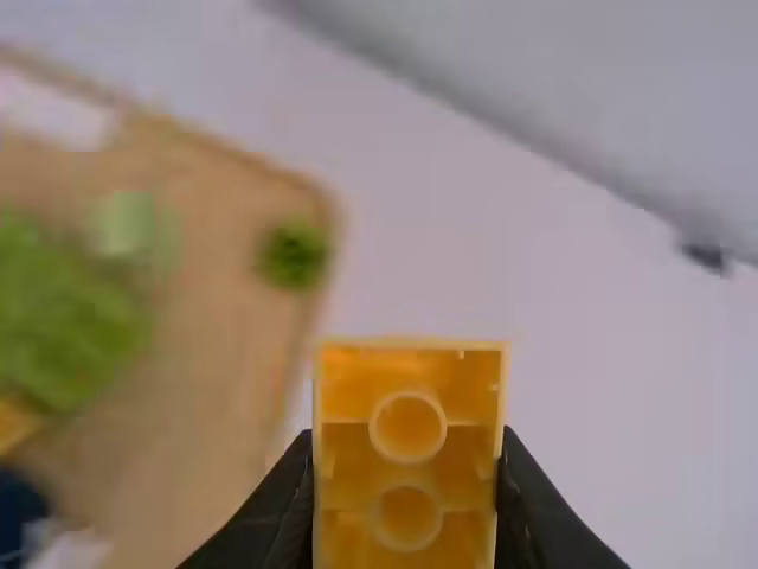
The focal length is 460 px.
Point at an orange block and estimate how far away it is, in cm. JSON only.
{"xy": [406, 464], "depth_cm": 7.6}
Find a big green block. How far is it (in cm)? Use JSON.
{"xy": [60, 320], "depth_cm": 19.9}
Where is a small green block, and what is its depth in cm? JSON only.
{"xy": [293, 255], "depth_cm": 27.1}
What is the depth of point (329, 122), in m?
0.308
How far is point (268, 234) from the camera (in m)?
0.268
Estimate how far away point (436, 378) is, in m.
0.079
